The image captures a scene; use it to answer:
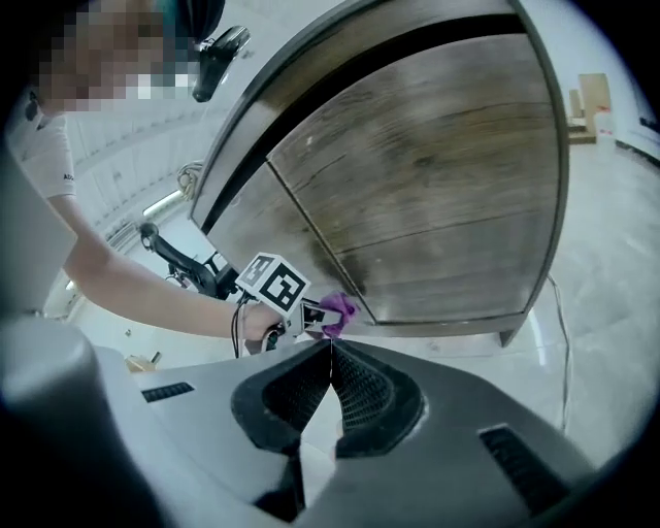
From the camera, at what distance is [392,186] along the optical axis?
6.78 inches

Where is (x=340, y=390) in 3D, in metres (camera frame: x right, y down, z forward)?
(0.006, 0.086, 0.089)

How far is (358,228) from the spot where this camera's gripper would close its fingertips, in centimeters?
17.1

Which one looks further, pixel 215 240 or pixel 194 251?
pixel 194 251

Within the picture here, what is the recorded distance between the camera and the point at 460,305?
256mm

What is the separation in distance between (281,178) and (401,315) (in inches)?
14.65

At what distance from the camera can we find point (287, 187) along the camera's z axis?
0.224 m

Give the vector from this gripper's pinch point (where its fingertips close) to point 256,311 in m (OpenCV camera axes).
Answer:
(-0.108, 0.022, 0.114)

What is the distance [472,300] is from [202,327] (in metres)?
0.467

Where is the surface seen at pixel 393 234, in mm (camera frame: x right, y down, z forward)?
(90, -42, 217)

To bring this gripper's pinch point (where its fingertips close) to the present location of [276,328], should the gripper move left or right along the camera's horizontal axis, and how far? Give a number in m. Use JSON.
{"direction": "left", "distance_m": 0.079}

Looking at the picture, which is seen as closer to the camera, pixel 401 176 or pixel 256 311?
pixel 401 176

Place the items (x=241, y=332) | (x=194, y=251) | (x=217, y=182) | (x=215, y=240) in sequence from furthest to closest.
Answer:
(x=194, y=251), (x=215, y=240), (x=217, y=182), (x=241, y=332)

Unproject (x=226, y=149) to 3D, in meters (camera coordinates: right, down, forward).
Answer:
(-0.175, -0.191, 0.198)

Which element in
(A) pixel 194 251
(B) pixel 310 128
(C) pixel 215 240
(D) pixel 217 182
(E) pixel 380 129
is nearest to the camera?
(E) pixel 380 129

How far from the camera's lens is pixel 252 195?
0.838 ft

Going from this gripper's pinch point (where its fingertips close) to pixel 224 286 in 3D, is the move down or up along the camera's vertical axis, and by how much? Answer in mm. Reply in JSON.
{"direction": "down", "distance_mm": 122}

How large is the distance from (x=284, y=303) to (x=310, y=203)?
0.153 metres

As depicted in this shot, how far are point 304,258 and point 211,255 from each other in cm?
153.5

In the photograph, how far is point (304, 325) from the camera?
0.253 meters

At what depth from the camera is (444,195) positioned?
154 mm

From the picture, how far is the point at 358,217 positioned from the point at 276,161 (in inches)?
5.74

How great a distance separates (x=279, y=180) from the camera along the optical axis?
0.720 feet

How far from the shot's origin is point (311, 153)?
17.7 cm

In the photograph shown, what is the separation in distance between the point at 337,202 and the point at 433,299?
25.5 centimetres

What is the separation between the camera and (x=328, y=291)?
0.377 meters

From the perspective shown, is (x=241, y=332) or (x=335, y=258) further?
(x=335, y=258)
